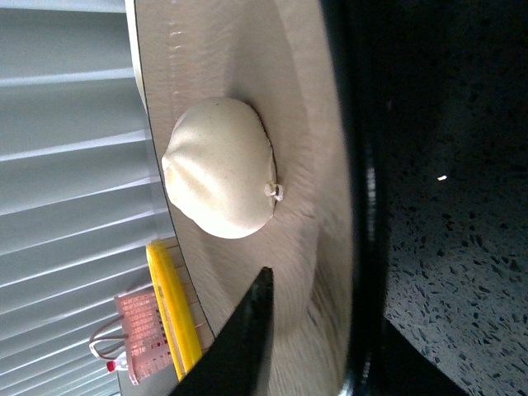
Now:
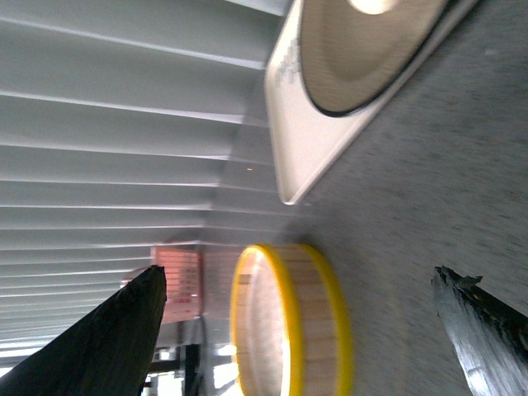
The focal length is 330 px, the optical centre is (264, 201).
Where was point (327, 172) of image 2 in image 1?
hidden
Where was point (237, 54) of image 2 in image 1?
[104, 66]
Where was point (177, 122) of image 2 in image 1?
[80, 158]
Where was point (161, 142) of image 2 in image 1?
[70, 184]
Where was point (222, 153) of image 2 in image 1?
[142, 177]
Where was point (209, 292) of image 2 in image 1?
hidden
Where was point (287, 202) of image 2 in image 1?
hidden
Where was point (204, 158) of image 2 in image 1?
[127, 188]
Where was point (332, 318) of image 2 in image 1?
hidden
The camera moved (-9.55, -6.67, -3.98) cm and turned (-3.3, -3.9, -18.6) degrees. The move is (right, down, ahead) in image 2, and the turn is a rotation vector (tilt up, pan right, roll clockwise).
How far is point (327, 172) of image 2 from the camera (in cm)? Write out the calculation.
Match in image 1: hidden, so can't triangulate
Depth by eye ≈ 38.0 cm
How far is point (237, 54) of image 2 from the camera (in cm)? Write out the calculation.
Match in image 1: (104, 66)
Lens distortion: small
Corrected for the turn = (104, 66) rotated by (3.3, 3.9, 18.6) degrees = (180, 6)
Disparity in x = 180 - 237 = -57 px
Pixels from centre = 180 - 264 = -84 px
Depth = (focal length * move right - pixels from centre * move ahead) / disparity = (330 * (-9.55) - (-84) * (-3.98)) / (-57) = (-3151.5 - 334.32) / (-57) = -3485.82 / (-57) = 61.2 cm
